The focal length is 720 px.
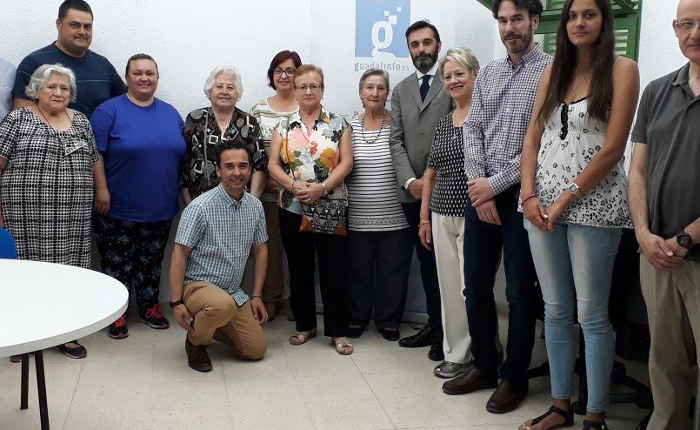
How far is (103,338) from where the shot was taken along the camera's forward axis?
4038 mm

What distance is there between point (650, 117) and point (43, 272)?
2070mm

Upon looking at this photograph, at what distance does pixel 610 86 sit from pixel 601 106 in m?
0.07

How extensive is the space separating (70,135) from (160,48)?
3.72ft

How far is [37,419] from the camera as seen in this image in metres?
2.90

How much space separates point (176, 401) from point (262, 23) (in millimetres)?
2590

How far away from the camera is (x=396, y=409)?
314cm

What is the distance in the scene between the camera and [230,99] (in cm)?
419

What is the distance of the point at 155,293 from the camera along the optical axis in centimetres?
431

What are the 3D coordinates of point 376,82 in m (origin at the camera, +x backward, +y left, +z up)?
(-3.91, -0.14, 0.71)

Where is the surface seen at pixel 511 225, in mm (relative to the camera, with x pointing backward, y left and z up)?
(-2988, -662, -41)

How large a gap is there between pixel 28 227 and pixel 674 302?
9.75 ft

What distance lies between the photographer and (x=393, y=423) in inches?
118

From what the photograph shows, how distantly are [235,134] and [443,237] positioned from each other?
1443 mm

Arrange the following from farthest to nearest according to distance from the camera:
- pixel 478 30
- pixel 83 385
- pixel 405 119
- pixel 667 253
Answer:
pixel 478 30 → pixel 405 119 → pixel 83 385 → pixel 667 253

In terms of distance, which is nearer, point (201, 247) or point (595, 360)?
point (595, 360)

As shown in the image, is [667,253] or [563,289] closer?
[667,253]

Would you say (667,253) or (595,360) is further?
(595,360)

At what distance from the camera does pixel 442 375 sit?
3540mm

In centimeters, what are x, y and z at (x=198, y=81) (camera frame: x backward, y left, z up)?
(-467, 98, 87)

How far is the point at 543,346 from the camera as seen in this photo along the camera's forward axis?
411 cm

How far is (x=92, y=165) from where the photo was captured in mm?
3845

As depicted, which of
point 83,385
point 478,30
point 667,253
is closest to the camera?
point 667,253
